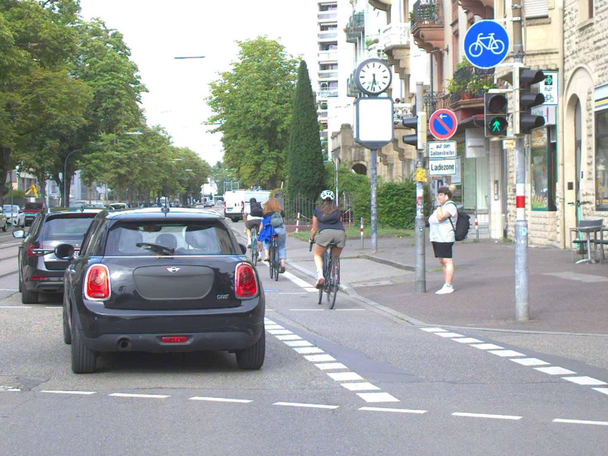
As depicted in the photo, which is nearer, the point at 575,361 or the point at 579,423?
the point at 579,423

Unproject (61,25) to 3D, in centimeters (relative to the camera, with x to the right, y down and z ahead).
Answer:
(-1092, -908, 6387)

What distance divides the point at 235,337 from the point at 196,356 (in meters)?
0.36

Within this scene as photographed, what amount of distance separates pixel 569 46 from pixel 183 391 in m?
24.4

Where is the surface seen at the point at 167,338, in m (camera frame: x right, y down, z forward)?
(-1.12, 0.89, 11.59)

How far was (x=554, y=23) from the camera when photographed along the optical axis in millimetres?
34193

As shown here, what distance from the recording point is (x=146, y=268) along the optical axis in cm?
1174

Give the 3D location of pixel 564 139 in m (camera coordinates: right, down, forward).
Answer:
(6.38, -2.15, 35.02)

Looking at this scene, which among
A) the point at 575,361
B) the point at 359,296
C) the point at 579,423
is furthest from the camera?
the point at 359,296

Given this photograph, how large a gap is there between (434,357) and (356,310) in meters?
6.77

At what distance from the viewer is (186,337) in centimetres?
1165

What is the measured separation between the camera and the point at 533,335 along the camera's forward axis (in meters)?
16.2

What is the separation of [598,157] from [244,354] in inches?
847

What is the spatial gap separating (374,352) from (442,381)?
7.04ft

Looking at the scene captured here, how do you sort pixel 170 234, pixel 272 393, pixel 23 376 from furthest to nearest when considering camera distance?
pixel 170 234
pixel 23 376
pixel 272 393

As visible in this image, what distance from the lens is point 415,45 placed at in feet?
204

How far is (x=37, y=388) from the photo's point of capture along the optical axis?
1160 cm

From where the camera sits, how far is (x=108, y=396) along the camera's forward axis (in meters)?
11.0

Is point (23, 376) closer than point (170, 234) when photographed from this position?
Yes

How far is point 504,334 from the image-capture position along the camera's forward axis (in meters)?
16.2

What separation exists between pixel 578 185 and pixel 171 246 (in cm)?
2299

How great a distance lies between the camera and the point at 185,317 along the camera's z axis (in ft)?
38.3

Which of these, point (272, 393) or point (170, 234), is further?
point (170, 234)
